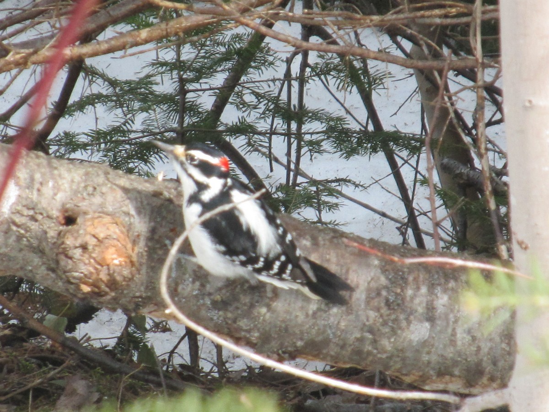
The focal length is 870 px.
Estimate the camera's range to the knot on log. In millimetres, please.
Approximately 696 mm.
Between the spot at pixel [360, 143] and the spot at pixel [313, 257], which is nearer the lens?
The spot at pixel [313, 257], by the look of it.
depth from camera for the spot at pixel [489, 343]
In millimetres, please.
Depth: 774 mm.
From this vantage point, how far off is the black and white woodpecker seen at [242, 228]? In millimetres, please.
Close to 789 mm.
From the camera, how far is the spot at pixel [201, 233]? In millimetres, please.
About 775 mm.
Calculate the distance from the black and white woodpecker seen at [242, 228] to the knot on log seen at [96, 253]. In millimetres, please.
roughly 148 mm
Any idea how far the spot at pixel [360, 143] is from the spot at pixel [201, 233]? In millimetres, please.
It comes to 286 mm.
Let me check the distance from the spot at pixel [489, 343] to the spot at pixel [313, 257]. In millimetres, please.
Looks like 174 mm.
